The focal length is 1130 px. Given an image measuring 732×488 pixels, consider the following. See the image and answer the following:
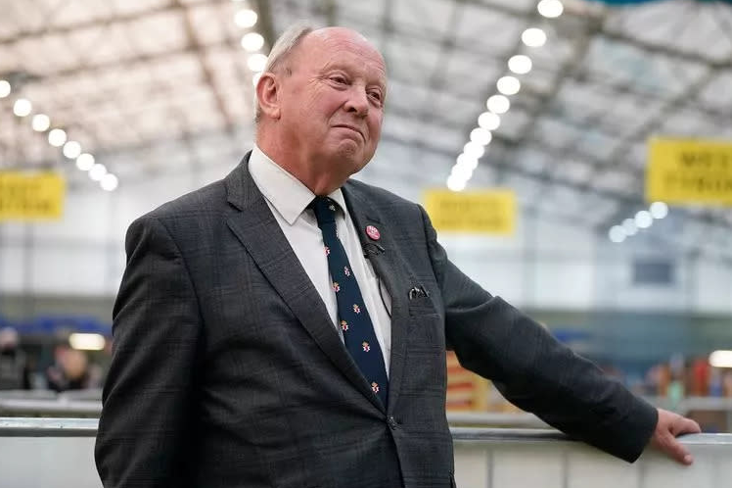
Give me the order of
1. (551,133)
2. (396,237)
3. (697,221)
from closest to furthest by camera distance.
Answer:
(396,237), (551,133), (697,221)

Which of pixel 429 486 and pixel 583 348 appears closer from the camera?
pixel 429 486

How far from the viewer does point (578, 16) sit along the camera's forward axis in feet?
57.4

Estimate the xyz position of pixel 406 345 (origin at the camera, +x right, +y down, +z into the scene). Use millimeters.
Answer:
(77, 193, 2164)

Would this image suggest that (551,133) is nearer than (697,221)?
Yes

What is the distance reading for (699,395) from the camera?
1848 centimetres

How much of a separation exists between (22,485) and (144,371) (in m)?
0.89

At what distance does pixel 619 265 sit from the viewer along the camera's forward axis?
33913mm

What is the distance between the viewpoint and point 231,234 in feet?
7.05

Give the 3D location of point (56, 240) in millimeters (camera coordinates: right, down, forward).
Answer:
(-9207, -102, 33791)

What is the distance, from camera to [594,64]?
19895 mm

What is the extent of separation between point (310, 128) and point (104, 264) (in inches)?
1283

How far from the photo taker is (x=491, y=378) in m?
2.46

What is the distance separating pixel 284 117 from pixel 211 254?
0.32 m

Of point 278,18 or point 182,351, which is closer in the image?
point 182,351

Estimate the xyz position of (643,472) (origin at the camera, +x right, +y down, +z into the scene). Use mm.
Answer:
(668, 550, 2728)

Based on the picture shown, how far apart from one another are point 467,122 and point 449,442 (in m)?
25.8

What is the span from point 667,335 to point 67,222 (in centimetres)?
1811

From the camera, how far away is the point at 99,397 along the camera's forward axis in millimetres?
8771

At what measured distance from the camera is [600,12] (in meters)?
17.0

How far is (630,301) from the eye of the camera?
1330 inches

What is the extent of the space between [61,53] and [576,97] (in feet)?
33.5

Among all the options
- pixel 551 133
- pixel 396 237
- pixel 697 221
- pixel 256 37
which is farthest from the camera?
pixel 697 221
